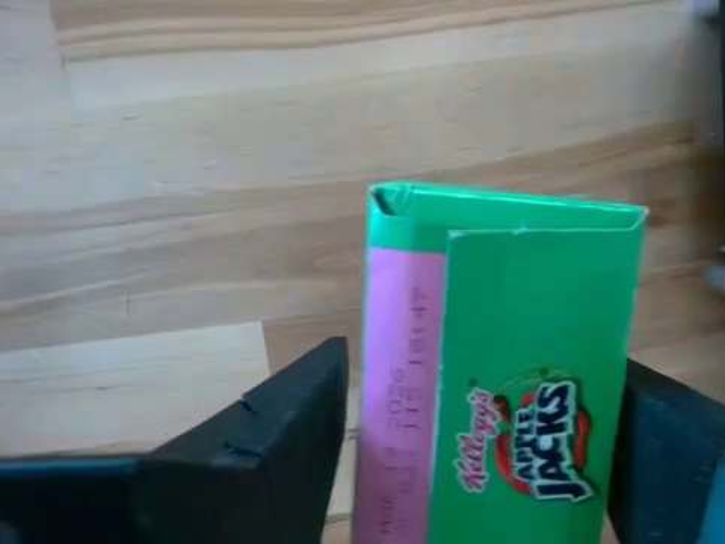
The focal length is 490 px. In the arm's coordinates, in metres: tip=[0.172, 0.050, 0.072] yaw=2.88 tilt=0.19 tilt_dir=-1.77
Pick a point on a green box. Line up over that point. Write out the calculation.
Green box: at (532, 377)
Where the gripper would land: (465, 356)
Gap right in the image: about 0.006 m
Gap up in the image: about 0.011 m (as if seen from straight overhead; perspective puts the point's pixel below the landing spot)
Image right, in the arm's axes = (cos(yaw), sin(yaw)) = (cos(2.88), sin(2.88)) = (-0.966, 0.259)
Image up, in the arm's axes = (-sin(yaw), cos(yaw)) = (-0.259, -0.966)
Move = gap right * image right + gap up * image up = 0.006 * (-0.966, 0.259) + 0.011 * (-0.259, -0.966) = (-0.009, -0.009) m
New position = tip + move = (0.172, 0.050) + (-0.009, -0.009) = (0.163, 0.041) m
Length of the move = sqrt((-0.009)^2 + (-0.009)^2) = 0.013 m
Lined up before the move (within 0.02 m)? 0.013 < 0.02, so yes
